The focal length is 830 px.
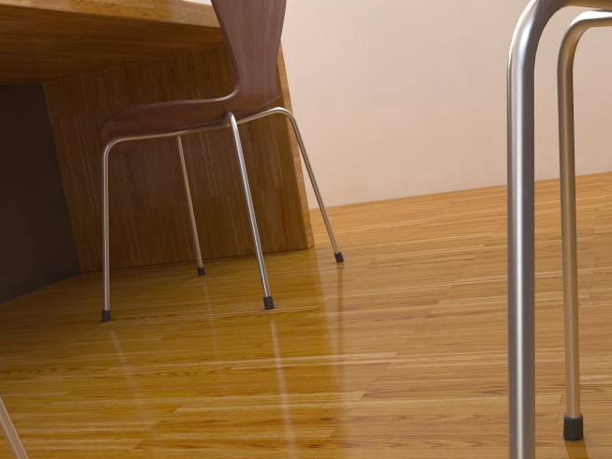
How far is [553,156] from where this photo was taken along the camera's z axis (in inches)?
111

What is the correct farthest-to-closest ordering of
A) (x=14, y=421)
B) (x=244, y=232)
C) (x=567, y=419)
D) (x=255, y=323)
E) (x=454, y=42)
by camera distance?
(x=454, y=42) > (x=244, y=232) > (x=255, y=323) > (x=14, y=421) > (x=567, y=419)

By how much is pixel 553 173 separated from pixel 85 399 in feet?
6.88

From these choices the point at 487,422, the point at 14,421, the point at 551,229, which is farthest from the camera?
the point at 551,229

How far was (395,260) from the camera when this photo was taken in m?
1.79

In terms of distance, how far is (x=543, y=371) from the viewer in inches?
37.3

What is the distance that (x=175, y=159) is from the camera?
226 centimetres

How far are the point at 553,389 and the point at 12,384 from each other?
82cm

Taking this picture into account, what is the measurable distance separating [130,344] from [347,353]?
449mm

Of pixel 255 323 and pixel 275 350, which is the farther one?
pixel 255 323

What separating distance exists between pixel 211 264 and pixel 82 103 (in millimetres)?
609

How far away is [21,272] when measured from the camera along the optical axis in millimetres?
2203

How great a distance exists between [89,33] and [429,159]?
1.64 metres

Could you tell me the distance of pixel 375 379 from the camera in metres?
1.01

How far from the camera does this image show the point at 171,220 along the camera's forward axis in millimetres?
2298

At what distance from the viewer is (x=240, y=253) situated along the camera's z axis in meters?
2.24

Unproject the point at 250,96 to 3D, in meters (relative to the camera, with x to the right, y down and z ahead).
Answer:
(-0.11, -0.26, 1.64)

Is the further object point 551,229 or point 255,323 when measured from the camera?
point 551,229

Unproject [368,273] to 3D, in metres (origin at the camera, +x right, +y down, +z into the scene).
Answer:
(0.13, 0.09, 1.69)

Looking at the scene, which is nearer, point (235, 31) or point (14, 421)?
point (14, 421)

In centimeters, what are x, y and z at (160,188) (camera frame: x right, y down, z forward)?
(-40, -11, 229)

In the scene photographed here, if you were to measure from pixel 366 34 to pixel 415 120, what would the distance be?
355 mm

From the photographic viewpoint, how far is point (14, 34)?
57.1 inches
